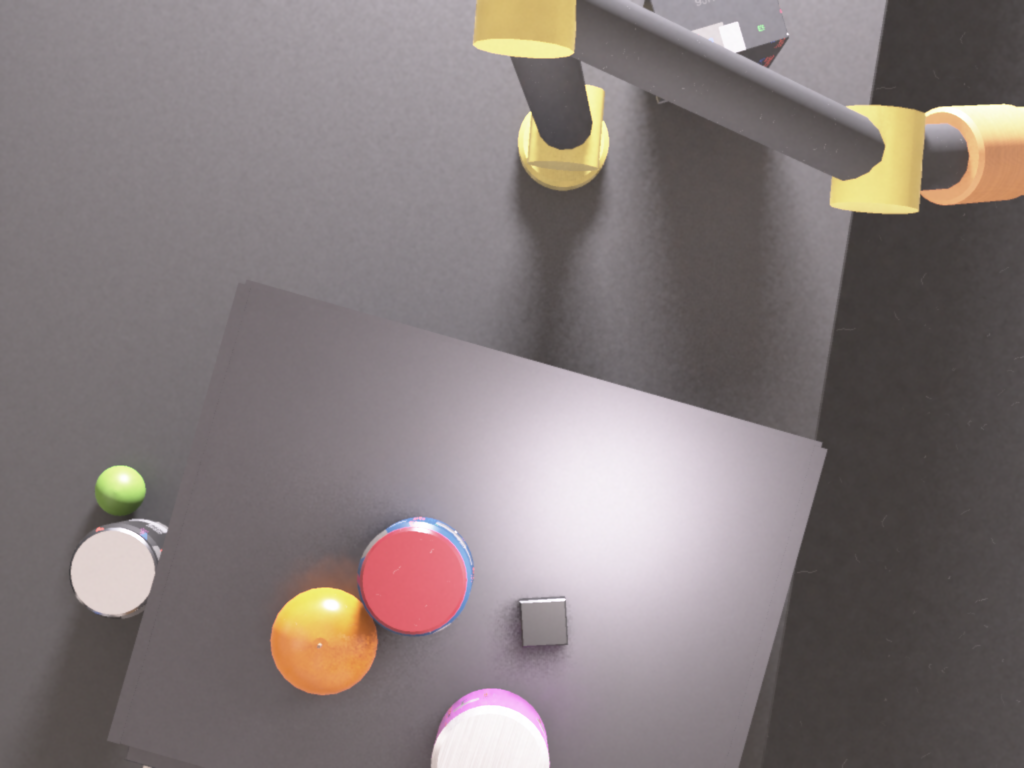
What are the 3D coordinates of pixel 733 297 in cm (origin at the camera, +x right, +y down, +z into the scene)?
(19.2, -7.5, 201.6)

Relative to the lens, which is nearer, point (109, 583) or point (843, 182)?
point (843, 182)

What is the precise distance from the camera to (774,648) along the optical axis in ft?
6.589

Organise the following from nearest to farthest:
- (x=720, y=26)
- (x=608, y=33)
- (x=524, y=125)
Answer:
(x=608, y=33) < (x=720, y=26) < (x=524, y=125)

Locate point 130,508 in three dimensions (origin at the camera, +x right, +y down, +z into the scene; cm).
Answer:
(-32.5, 10.6, 197.9)

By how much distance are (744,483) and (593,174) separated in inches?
19.49

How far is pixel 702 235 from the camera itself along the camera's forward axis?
2018mm

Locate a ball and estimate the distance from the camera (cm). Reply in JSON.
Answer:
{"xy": [120, 490], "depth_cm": 197.0}

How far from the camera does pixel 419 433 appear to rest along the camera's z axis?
1568 millimetres

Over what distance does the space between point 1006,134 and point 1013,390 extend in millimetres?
1106

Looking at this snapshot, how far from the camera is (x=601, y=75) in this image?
6.632ft

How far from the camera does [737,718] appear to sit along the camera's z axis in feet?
5.127

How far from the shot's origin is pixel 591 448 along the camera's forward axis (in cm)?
156.8

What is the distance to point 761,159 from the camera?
2.020m

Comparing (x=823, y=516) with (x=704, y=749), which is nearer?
(x=704, y=749)

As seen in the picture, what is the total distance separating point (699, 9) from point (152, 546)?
2.019 ft

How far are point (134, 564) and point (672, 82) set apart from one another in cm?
69.0

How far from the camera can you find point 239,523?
1.566 meters
